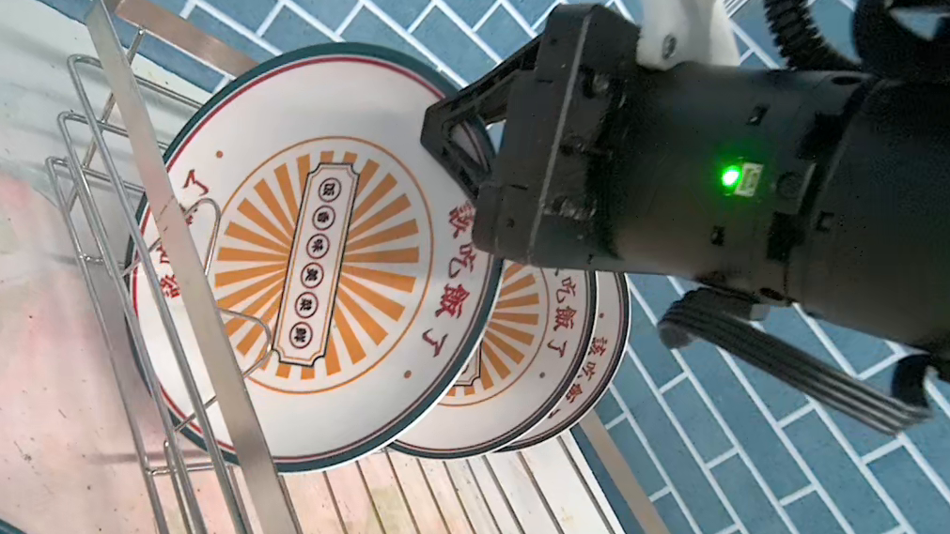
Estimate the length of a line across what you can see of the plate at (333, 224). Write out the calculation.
Physical size ≈ 15.9 cm
Edges: (282, 56), (414, 419)
Apparent size = √((414 − 282)² + (419 − 56)²) = 386 px
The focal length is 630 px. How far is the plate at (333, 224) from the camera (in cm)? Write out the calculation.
Depth = focal length × physical size / apparent size = 630 × 15.9 / 386 = 26.0 cm
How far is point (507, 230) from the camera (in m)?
0.173
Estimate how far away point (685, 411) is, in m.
0.715
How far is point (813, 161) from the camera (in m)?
0.131
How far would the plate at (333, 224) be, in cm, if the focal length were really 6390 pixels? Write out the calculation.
Depth = focal length × physical size / apparent size = 6390 × 15.9 / 386 = 263.2 cm
